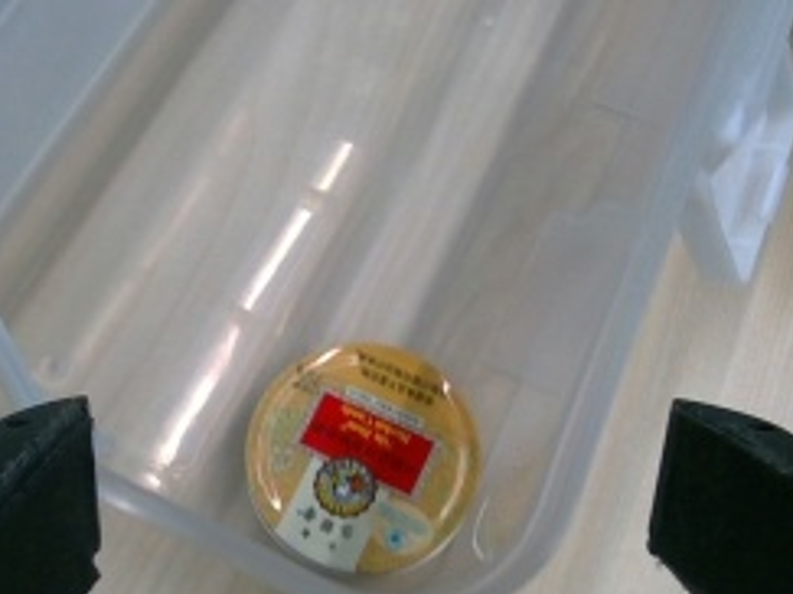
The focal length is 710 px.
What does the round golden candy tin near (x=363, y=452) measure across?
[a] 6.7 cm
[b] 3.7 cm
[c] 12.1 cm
[a]
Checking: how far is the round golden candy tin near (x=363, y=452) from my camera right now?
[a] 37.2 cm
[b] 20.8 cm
[b]
